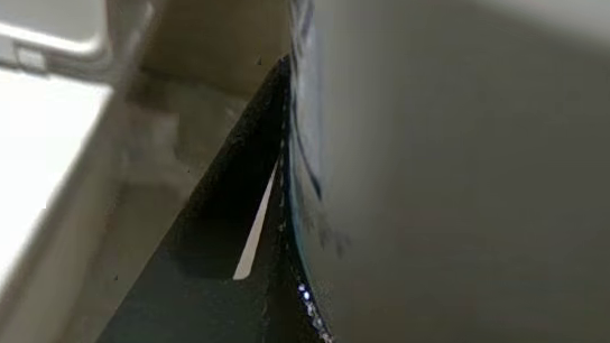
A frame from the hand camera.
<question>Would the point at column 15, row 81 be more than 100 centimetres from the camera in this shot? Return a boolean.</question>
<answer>False</answer>
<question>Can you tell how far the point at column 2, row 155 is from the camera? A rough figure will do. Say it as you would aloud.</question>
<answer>Fifty-two centimetres.</answer>
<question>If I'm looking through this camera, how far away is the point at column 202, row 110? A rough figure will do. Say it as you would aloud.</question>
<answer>One hundred thirteen centimetres.</answer>
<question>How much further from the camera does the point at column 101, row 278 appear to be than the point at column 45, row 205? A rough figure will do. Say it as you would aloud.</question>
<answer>Forty-four centimetres.</answer>
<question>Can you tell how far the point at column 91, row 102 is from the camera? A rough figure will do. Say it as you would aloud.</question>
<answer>Fifty-five centimetres.</answer>
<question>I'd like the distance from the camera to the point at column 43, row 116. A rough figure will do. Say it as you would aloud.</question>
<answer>Fifty-four centimetres.</answer>
